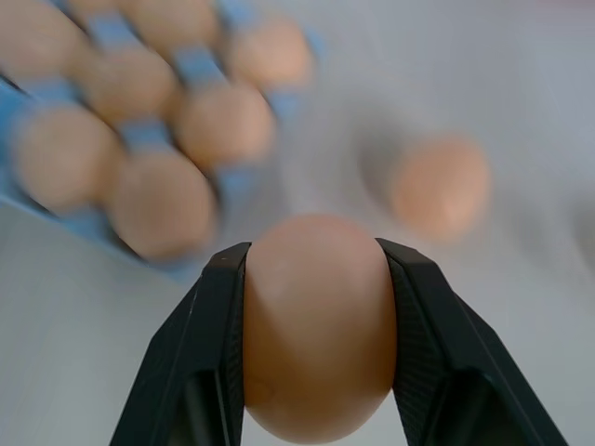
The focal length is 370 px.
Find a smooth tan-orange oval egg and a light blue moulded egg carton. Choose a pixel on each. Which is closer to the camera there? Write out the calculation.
Smooth tan-orange oval egg: pixel (162, 209), depth ≈ 14.9 cm
Light blue moulded egg carton: pixel (197, 67), depth ≈ 18.3 cm
Compare the depths: 14.9 < 18.3
Closer to the camera: smooth tan-orange oval egg
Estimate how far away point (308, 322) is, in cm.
7.2
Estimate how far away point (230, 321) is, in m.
0.062
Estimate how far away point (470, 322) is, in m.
0.062
